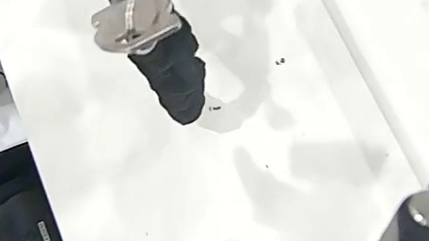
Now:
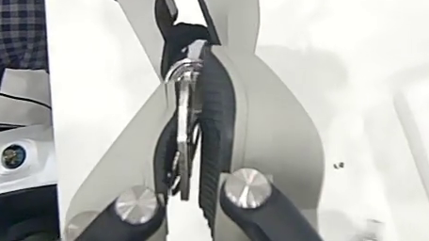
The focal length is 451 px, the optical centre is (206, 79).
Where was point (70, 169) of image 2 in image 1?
[36, 123]
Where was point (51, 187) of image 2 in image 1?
[22, 146]
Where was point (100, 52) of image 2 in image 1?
[35, 3]
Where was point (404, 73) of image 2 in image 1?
out of view
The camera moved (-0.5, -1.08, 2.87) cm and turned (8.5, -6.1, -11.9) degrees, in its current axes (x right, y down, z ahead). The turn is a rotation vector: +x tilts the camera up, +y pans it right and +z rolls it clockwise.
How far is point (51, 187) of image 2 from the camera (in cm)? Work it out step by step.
Match in image 1: (22, 146)
Lens distortion: small
Corrected for the turn = (22, 146) rotated by (-8.5, 6.1, 11.9) degrees = (55, 177)
Disparity in y = 177 − 187 = -10 px
Pixels from centre = 177 − 79 = 98 px
Depth = (focal length × move down − pixels from centre × move ahead) ÷ disparity = (451 × (-1.08) − 98 × 2.87) ÷ (-10) = (-487.08 − 281.26) ÷ (-10) = -768.34 ÷ (-10) = 76.8 cm
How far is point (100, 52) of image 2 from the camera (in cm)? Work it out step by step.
Match in image 1: (35, 3)
Lens distortion: small
Corrected for the turn = (35, 3) rotated by (-8.5, 6.1, 11.9) degrees = (102, 45)
Disparity in y = 45 − 52 = -7 px, too small to triangulate
Depth by eye ≈ 54.0 cm
